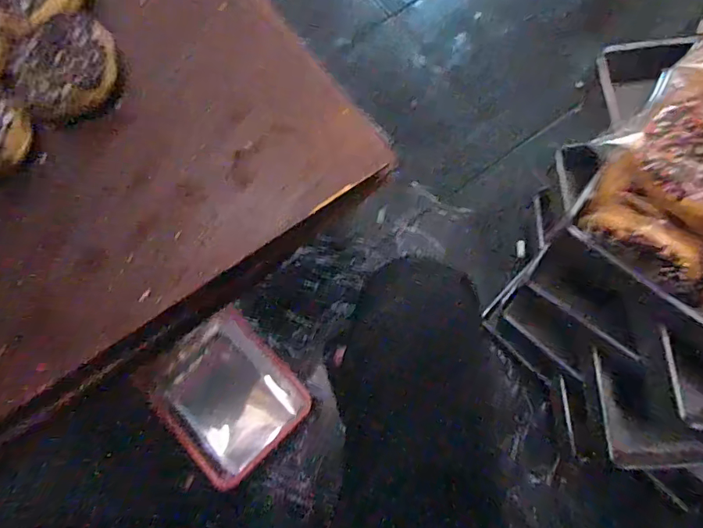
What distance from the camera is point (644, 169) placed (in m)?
0.34

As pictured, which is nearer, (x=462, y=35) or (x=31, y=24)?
(x=31, y=24)

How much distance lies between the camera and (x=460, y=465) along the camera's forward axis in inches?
30.90

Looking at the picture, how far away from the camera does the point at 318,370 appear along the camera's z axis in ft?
2.70

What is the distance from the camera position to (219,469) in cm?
72.8

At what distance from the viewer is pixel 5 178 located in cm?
41.5

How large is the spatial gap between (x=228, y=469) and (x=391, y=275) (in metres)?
0.43

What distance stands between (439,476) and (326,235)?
18.39 inches

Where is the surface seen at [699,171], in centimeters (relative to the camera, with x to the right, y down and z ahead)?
(24.7, -6.6, 32.4)

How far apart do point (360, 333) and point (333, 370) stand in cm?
8.3

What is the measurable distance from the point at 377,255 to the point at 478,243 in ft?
0.62

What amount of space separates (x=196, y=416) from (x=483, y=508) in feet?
1.62

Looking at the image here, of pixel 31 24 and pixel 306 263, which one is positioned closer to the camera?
pixel 31 24

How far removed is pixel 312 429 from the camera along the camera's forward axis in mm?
799

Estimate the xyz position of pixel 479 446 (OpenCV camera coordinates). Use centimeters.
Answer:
(22.0, 31.3, 78.4)

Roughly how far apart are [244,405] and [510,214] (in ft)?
1.92

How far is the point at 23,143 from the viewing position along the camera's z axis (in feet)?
1.36

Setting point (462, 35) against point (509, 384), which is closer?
point (509, 384)

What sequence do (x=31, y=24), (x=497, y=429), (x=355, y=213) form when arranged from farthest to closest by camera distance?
1. (x=355, y=213)
2. (x=497, y=429)
3. (x=31, y=24)

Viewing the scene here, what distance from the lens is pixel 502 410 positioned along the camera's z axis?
0.79 meters

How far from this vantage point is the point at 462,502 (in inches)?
30.16

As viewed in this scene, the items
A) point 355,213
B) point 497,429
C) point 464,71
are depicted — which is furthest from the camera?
point 464,71

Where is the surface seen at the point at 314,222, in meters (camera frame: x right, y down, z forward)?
(-0.069, -0.076, 0.846)
